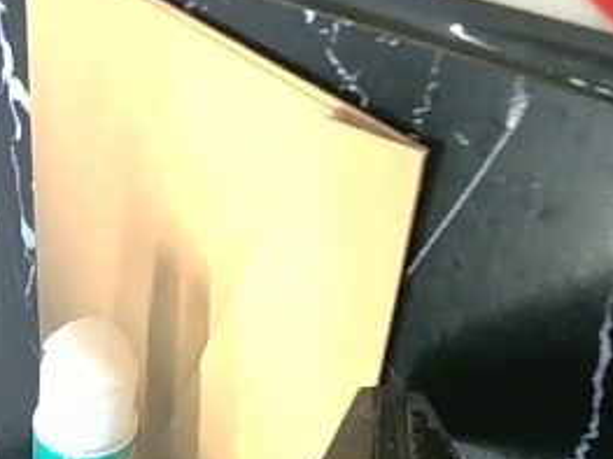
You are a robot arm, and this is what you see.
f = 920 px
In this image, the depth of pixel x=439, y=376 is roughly 14.4 centimetres.
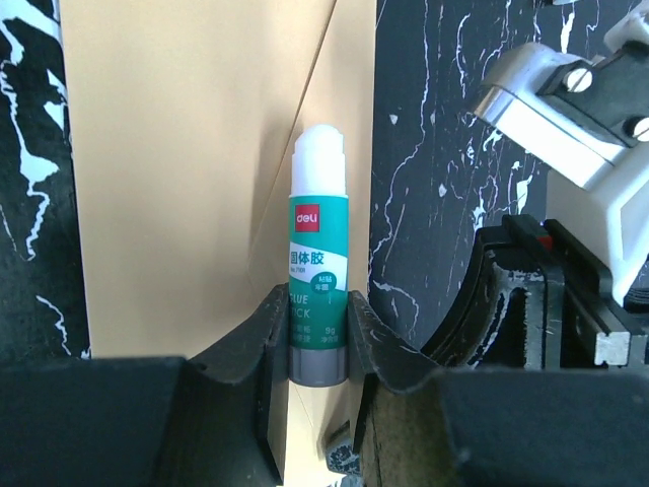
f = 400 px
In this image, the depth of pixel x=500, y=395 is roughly 3.2 centimetres.
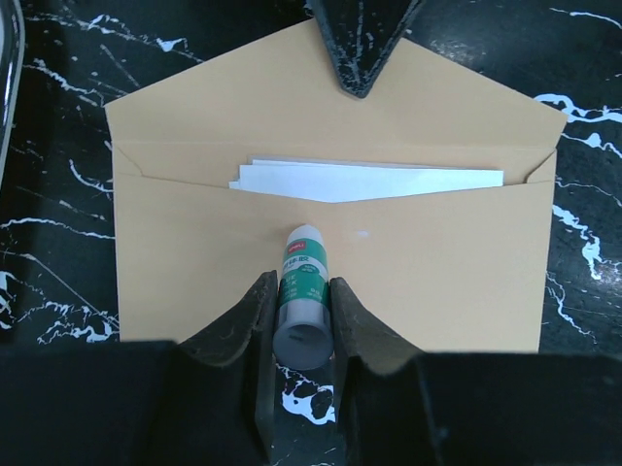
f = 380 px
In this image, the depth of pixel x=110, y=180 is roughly 18.8 centimetres.
